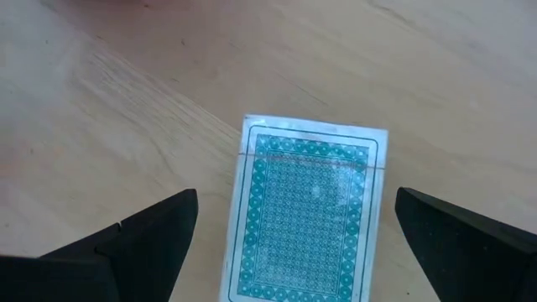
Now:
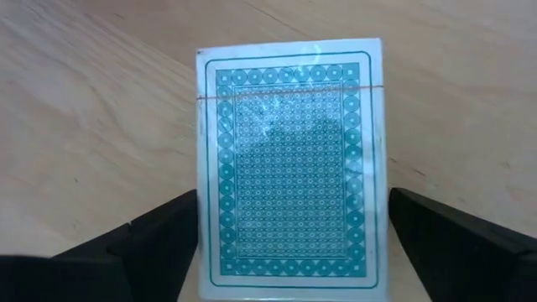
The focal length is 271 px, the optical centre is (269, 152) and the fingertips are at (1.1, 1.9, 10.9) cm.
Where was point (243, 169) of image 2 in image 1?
[267, 215]
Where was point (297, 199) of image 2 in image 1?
[305, 244]
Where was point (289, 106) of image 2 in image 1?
[310, 172]
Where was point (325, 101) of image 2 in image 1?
[339, 172]
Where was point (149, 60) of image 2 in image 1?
[201, 120]
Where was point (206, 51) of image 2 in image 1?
[252, 117]
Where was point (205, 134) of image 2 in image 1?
[242, 183]
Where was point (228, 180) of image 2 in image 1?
[254, 221]
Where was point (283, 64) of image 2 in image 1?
[310, 138]
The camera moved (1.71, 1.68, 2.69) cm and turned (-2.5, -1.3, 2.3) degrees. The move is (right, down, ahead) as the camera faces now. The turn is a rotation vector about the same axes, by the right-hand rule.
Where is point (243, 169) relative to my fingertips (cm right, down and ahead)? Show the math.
Match in image 1: (267, 215)
Lens distortion: small
Corrected for the turn = (267, 215) rotated by (2.5, 1.3, -2.3) degrees = (275, 203)
Shift in y = 203 - 169 = 34 px
Pixels from centre = 203 - 152 = 51 px
Depth = (focal length · move down - pixels from centre · move ahead) / shift = (271 · 1.68 - 51 · 2.69) / 34 = (455.28 - 137.19) / 34 = 318.09 / 34 = 9.4 cm
Right of the camera = (x - centre x) · depth / focal length = (243 - 269) · 9.4 / 271 = -0.9 cm
Down from the camera = (y - centre y) · depth / focal length = (169 - 152) · 9.4 / 271 = 0.6 cm
Offset = (right, down, depth) - fingertips = (-0.9, 0.6, 9.4) - (1.1, 1.9, 10.9) = (-2.0, -1.3, -1.5) cm
Is that point where the fingertips would close? maybe
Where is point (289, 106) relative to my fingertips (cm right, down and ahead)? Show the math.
Match in image 1: (310, 172)
Lens distortion: small
Corrected for the turn = (310, 172) rotated by (2.5, 1.3, -2.3) degrees = (317, 158)
Shift in y = 158 - 106 = 52 px
Pixels from centre = 158 - 152 = 6 px
Depth = (focal length · move down - pixels from centre · move ahead) / shift = (271 · 1.68 - 6 · 2.69) / 52 = (455.28 - 16.14) / 52 = 439.14 / 52 = 8.4 cm
Right of the camera = (x - centre x) · depth / focal length = (289 - 269) · 8.4 / 271 = 0.6 cm
Down from the camera = (y - centre y) · depth / focal length = (106 - 152) · 8.4 / 271 = -1.4 cm
Offset = (right, down, depth) - fingertips = (0.6, -1.4, 8.4) - (1.1, 1.9, 10.9) = (-0.5, -3.3, -2.5) cm
Is that point where the fingertips would close? no
